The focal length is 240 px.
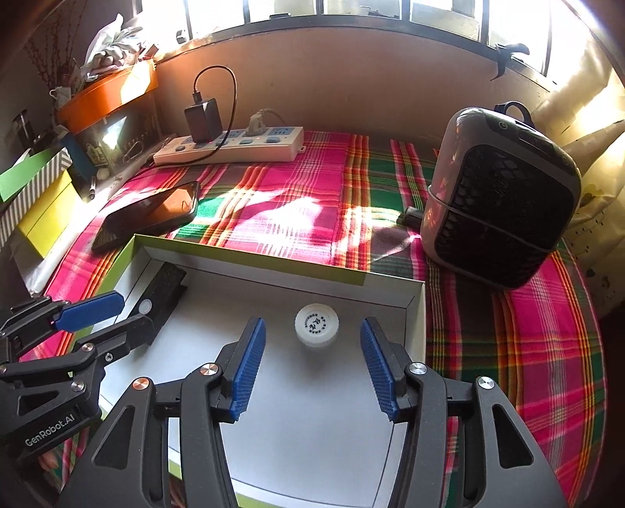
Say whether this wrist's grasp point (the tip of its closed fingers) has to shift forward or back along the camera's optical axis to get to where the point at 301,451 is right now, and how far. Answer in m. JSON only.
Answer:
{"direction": "back", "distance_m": 0.020}

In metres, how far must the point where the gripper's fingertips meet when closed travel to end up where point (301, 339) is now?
0.016

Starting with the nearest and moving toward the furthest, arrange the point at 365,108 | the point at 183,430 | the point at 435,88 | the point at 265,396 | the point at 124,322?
the point at 183,430, the point at 124,322, the point at 265,396, the point at 435,88, the point at 365,108

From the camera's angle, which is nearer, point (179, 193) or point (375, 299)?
point (375, 299)

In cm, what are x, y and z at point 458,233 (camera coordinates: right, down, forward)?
(10.5, -2.0, 14.8)

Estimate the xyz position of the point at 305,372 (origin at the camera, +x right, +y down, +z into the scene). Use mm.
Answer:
(-3, 68, 140)

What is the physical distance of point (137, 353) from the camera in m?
0.144

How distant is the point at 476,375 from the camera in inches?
5.02

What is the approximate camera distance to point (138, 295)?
0.578ft

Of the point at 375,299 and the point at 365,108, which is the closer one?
the point at 375,299

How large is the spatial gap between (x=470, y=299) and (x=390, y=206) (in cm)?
12.5

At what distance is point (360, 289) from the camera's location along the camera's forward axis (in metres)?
0.156

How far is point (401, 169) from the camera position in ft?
0.942

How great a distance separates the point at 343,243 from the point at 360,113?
0.958ft

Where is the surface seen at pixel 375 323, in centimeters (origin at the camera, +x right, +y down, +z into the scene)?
(3.0, 2.9, 10.8)

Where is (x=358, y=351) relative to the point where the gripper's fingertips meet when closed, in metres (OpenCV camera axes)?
(0.029, 0.021, 0.016)

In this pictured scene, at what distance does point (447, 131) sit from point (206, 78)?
1.556ft

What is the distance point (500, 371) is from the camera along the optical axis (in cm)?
12.5

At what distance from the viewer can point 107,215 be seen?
24.7 centimetres

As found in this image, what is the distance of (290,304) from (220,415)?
109 mm

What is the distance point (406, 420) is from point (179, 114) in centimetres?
62.7

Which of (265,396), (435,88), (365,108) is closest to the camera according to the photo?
(265,396)

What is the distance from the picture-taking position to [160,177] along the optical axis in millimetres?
315

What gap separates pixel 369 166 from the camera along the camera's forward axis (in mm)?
291

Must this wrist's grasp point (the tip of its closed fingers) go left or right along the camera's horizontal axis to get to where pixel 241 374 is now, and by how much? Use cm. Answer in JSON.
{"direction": "left", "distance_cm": 2.6}

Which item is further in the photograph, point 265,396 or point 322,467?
point 265,396

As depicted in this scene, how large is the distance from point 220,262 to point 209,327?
49 mm
